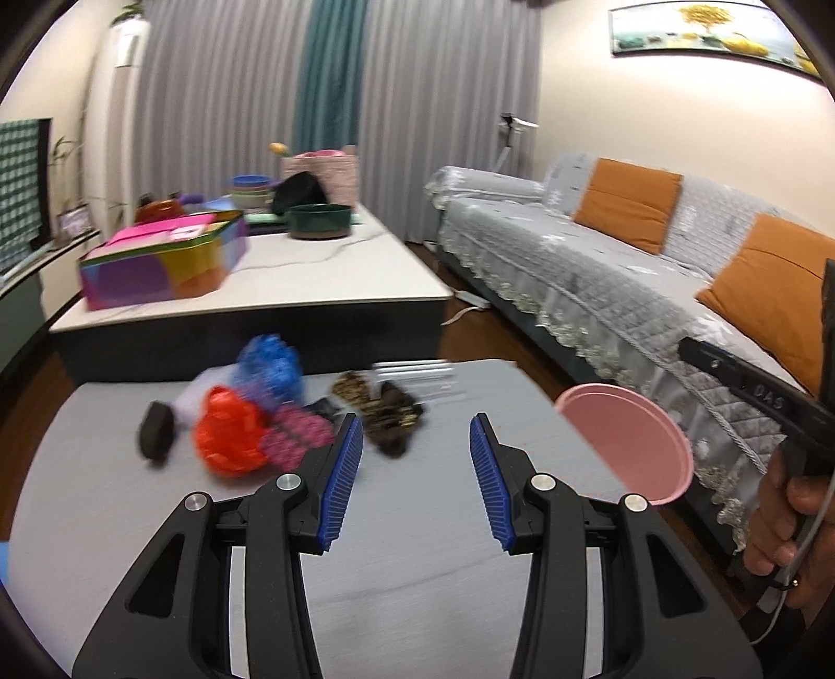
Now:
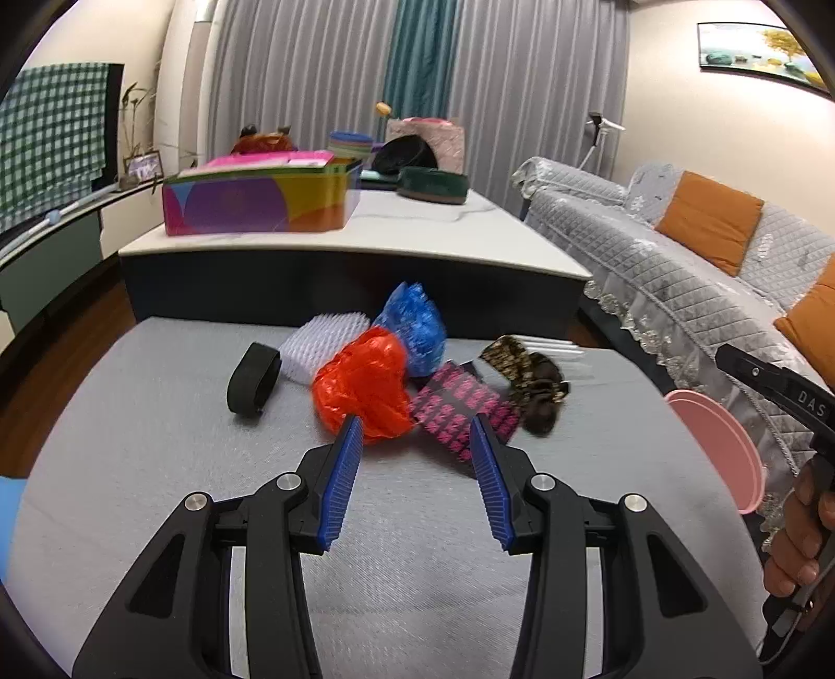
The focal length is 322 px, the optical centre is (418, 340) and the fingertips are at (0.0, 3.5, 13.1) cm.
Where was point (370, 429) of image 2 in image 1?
[233, 463]
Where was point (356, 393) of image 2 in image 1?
[216, 437]
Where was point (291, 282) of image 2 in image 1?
[182, 343]
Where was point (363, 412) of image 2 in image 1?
[224, 452]
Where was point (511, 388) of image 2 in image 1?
[363, 416]
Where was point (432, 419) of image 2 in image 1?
[277, 453]
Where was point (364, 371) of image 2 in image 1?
[214, 421]
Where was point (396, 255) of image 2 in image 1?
[261, 309]
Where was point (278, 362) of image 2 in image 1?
[172, 415]
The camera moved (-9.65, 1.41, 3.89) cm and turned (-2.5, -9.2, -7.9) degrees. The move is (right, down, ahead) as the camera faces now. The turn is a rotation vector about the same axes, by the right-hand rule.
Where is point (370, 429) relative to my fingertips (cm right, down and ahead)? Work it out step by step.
In image 1: (233, 463)
Lens distortion: too large to triangulate
Estimated depth ≈ 20.9 cm
Right of the camera = (x - centre x) * depth / focal length = (370 - 418) * 20.9 / 322 = -3.1 cm
Down from the camera = (y - centre y) * depth / focal length = (429 - 340) * 20.9 / 322 = 5.8 cm
From the fingertips = (right, down, depth) - fingertips = (-3.1, 5.8, 20.9) - (0.0, 3.5, 13.1) = (-3.1, 2.3, 7.8) cm
Between the fingers? no
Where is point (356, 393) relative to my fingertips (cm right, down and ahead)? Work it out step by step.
In image 1: (216, 437)
Lens distortion: too large to triangulate
Estimated depth ≈ 20.5 cm
Right of the camera = (x - centre x) * depth / focal length = (356 - 418) * 20.5 / 322 = -3.9 cm
Down from the camera = (y - centre y) * depth / focal length = (393 - 340) * 20.5 / 322 = 3.4 cm
From the fingertips = (right, down, depth) - fingertips = (-3.9, 3.4, 20.5) - (0.0, 3.5, 13.1) = (-3.9, -0.1, 7.4) cm
Between the fingers? no
